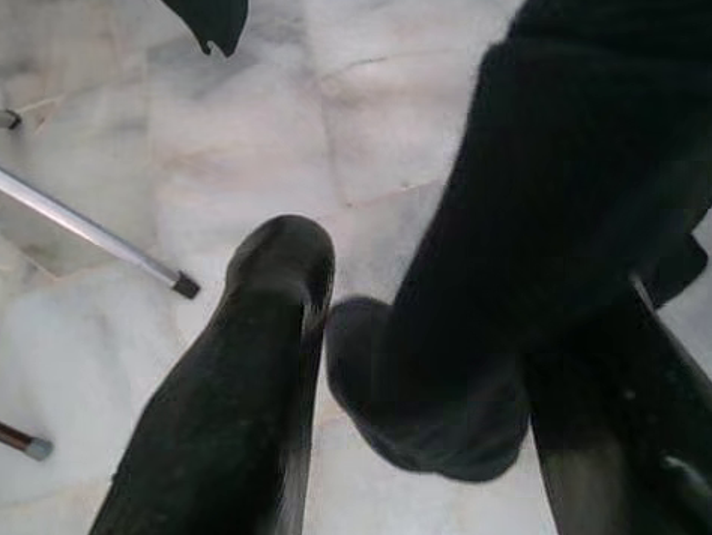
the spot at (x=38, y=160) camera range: 95.7 cm.
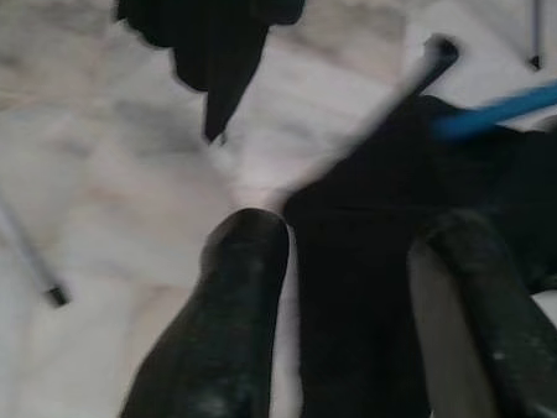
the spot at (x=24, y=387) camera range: 72.9 cm.
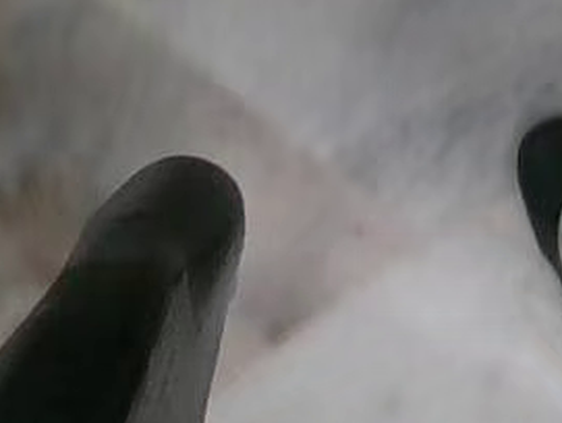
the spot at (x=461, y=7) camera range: 57.0 cm.
